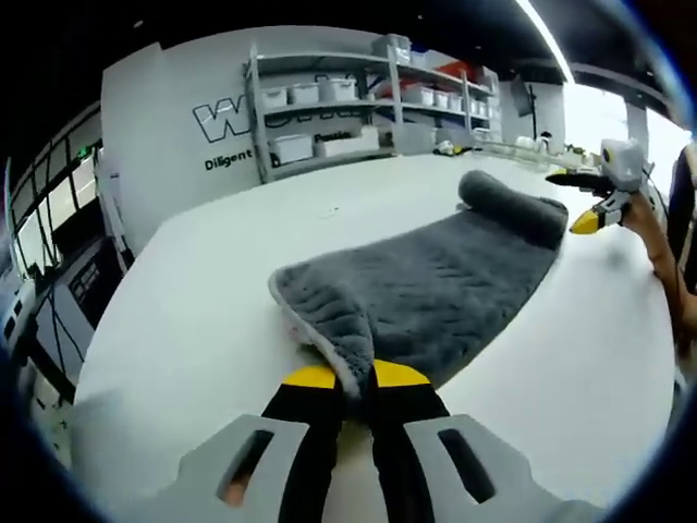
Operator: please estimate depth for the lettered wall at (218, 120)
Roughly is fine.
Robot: About 1.78 m
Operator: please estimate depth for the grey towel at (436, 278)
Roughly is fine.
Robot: About 0.19 m
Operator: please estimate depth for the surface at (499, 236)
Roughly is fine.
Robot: About 0.26 m
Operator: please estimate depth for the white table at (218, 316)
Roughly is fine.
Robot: About 0.20 m
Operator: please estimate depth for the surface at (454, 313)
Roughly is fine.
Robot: About 0.15 m
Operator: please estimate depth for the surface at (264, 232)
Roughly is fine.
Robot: About 0.38 m
